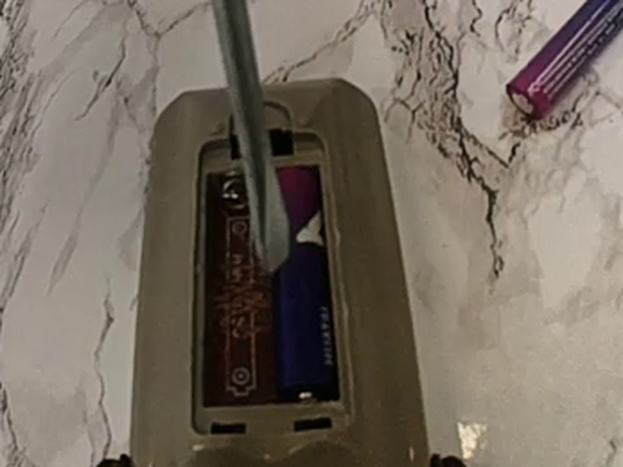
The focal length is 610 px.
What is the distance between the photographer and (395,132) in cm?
13.7

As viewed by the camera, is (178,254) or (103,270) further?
(103,270)

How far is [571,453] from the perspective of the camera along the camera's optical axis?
0.095m

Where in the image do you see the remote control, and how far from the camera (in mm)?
(275, 453), 85 mm

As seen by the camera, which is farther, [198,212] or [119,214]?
[119,214]

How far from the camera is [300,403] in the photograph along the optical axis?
9.3cm

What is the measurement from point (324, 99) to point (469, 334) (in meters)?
0.055

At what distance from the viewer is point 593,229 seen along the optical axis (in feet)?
0.355

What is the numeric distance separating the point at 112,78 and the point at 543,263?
152 mm

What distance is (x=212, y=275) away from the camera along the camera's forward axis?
10.4 cm

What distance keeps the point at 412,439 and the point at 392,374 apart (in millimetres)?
11

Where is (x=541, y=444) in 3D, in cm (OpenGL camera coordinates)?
(4.1, -3.8, -9.8)

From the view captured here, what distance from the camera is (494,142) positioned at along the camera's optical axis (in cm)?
12.4

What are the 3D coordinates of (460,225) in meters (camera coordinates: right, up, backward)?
(0.030, 0.001, -0.121)

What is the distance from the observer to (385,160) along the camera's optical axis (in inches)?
4.79

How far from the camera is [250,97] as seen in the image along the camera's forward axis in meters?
0.073

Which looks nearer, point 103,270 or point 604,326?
point 604,326

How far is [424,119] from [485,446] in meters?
0.072
